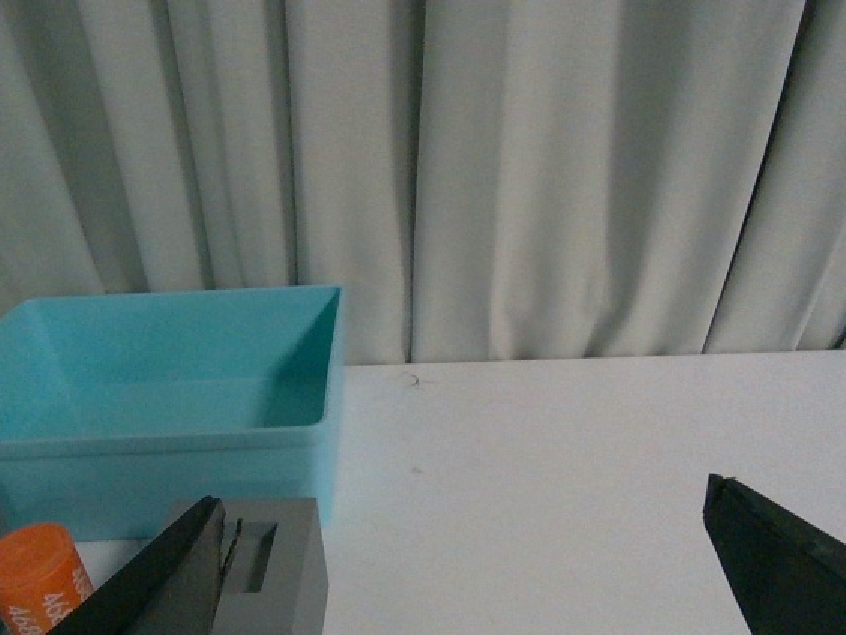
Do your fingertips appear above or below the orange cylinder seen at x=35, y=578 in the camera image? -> In the camera image, the fingertips are above the orange cylinder seen at x=35, y=578.
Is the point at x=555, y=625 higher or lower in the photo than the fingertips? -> The point at x=555, y=625 is lower in the photo.
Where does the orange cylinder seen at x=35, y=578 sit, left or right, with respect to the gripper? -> Left, no doubt.
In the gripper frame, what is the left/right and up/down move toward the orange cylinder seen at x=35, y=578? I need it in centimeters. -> Shift 20.2cm to the left and 18.9cm down.
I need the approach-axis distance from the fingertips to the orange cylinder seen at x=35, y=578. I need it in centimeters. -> Estimated 14.3cm.
